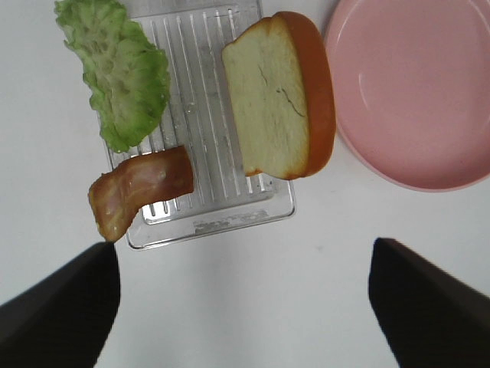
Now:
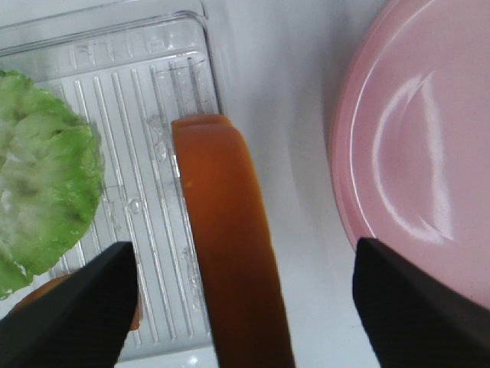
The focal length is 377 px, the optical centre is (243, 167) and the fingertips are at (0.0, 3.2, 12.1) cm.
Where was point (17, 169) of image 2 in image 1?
[118, 73]
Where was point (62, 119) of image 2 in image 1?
[144, 44]
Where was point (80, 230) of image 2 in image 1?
[154, 122]
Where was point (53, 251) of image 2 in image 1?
[139, 133]
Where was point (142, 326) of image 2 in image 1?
[194, 191]
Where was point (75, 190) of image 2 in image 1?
[151, 94]
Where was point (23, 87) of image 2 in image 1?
[124, 17]
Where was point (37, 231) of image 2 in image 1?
[129, 118]
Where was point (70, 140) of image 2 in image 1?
[149, 59]
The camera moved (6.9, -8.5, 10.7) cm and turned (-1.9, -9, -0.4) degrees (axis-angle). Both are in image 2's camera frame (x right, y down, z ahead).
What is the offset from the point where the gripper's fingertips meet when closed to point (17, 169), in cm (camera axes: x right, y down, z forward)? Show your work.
Same point in image 1: (118, 73)
Lens distortion: small
Without the rotation = (118, 73) rotated by (1.9, 9, 0.4) degrees = (181, 63)
Parallax in x = 181 - 17 = 164 px
Pixels from centre = 181 - 243 = -62 px
Depth = (focal length * move right - pixels from centre * move ahead) / parallax = (377 * 6.9 - (-62) * 10.7) / 164 = (2601.3 - (-663.4)) / 164 = 3264.7 / 164 = 19.9 cm
Right of the camera = (x - centre x) * depth / focal length = (17 - 243) * 19.9 / 377 = -11.9 cm
Down from the camera = (y - centre y) * depth / focal length = (169 - 167) * 19.9 / 377 = 0.1 cm
Offset = (right, down, depth) - fingertips = (-11.9, 0.1, 19.9) - (0.0, 3.2, 12.1) = (-11.9, -3.1, 7.8) cm
Between the fingers? no
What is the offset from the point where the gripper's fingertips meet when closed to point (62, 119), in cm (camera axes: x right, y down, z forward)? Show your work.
Same point in image 1: (144, 44)
Lens distortion: small
Without the rotation = (144, 44) rotated by (1.9, 9, 0.4) degrees = (205, 33)
Parallax in x = 205 - 62 = 143 px
Pixels from centre = 205 - 243 = -38 px
Depth = (focal length * move right - pixels from centre * move ahead) / parallax = (377 * 6.9 - (-38) * 10.7) / 143 = (2601.3 - (-406.6)) / 143 = 3007.9 / 143 = 21.0 cm
Right of the camera = (x - centre x) * depth / focal length = (62 - 243) * 21.0 / 377 = -10.1 cm
Down from the camera = (y - centre y) * depth / focal length = (119 - 167) * 21.0 / 377 = -2.7 cm
Offset = (right, down, depth) - fingertips = (-10.1, -2.7, 21.0) - (0.0, 3.2, 12.1) = (-10.1, -5.9, 8.9) cm
Between the fingers? no
